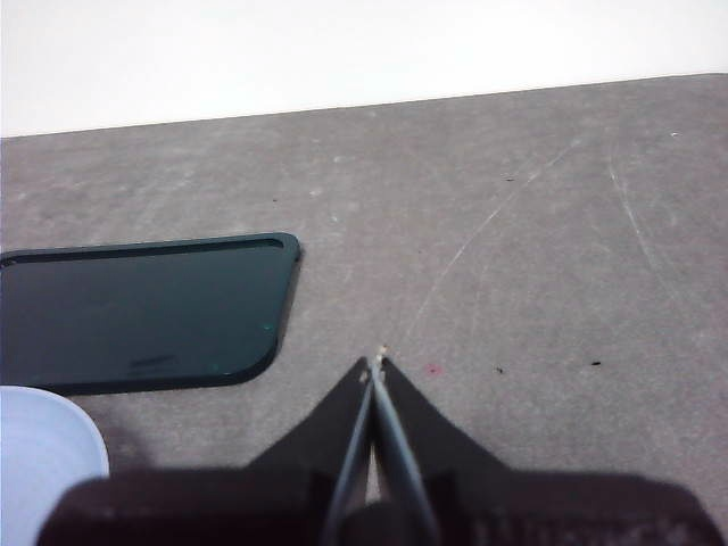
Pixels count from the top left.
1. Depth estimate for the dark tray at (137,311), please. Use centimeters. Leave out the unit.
35.7
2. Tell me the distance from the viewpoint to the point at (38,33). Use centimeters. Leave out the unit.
68.8
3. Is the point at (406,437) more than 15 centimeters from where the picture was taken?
No.
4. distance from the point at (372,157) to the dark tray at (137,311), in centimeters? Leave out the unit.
31.1
